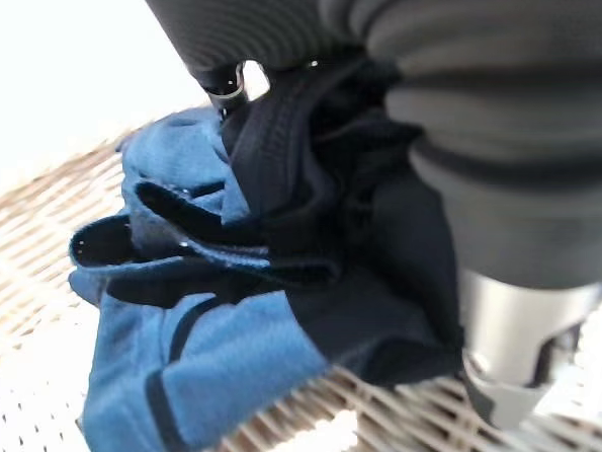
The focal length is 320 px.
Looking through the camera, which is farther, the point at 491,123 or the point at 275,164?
the point at 275,164

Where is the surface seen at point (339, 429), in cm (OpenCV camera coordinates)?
(1.9, 9.9, 14.8)

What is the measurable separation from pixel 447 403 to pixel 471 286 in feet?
0.35

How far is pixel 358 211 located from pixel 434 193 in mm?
23

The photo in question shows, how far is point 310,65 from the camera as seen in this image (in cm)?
8.5

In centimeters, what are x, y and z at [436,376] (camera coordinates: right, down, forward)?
(4.4, 4.8, 9.9)

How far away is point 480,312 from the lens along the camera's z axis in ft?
0.23

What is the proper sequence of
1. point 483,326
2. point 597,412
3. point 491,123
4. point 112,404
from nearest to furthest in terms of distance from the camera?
point 491,123
point 483,326
point 112,404
point 597,412

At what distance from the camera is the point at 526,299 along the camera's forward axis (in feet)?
0.21

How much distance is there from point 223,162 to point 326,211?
58 mm

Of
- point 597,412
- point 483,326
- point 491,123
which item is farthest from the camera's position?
point 597,412

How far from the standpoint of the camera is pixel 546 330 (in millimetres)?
66

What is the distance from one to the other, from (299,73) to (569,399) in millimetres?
170

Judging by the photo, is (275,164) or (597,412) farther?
(597,412)

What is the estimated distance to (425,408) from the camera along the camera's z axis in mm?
146

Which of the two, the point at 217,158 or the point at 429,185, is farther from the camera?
the point at 217,158

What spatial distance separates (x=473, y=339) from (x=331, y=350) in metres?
0.04

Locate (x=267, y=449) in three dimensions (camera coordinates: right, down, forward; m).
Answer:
(-0.016, 0.109, 0.147)

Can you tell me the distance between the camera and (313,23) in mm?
70

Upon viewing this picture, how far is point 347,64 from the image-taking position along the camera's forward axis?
0.08 m

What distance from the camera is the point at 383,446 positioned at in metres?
0.14

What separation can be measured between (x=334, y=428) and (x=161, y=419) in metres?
0.09

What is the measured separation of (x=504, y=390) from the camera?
80 millimetres
